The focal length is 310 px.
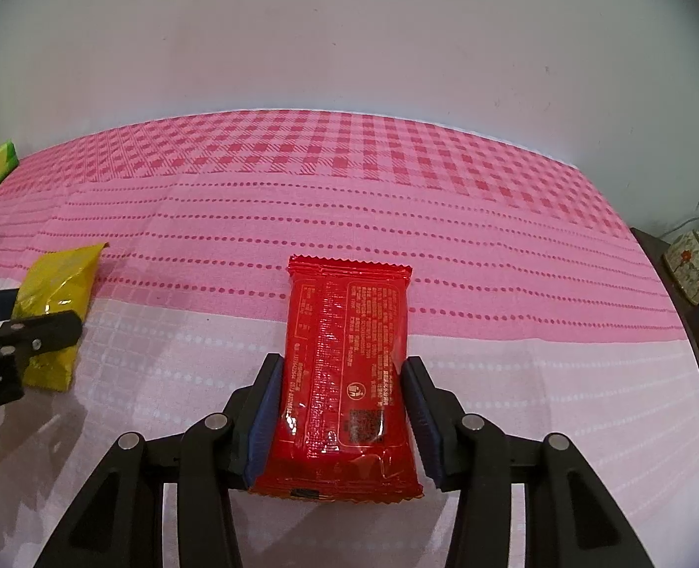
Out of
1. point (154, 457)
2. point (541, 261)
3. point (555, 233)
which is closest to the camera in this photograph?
point (154, 457)

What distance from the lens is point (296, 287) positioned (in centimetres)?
13.7

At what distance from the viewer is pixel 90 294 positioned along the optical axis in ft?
0.424

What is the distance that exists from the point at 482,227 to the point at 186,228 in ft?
0.675

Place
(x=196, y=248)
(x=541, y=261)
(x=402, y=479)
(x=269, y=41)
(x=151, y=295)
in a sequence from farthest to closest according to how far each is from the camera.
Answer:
(x=269, y=41) → (x=541, y=261) → (x=196, y=248) → (x=151, y=295) → (x=402, y=479)

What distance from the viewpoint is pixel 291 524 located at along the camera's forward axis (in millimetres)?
85

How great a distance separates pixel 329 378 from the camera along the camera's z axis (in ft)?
0.361

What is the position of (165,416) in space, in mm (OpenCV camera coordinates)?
(-79, 57, 104)

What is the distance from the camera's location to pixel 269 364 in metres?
0.104

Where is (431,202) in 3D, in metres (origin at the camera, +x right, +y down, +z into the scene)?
(0.062, -0.061, 0.218)

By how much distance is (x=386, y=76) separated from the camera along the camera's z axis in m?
0.301

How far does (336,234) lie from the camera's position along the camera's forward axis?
184mm

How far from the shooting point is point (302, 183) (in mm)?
218

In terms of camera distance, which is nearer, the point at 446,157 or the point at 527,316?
the point at 527,316

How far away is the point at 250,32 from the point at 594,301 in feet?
1.432

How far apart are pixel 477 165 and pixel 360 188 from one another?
14.1cm

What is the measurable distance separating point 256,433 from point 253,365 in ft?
0.181

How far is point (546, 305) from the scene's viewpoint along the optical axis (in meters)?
0.163

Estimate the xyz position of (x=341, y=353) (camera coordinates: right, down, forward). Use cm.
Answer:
(-0.3, 2.7, 11.7)

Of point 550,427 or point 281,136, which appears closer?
point 550,427

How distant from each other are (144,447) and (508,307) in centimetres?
18.0

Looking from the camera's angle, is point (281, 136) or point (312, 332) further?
point (281, 136)

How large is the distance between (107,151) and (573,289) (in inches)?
19.94
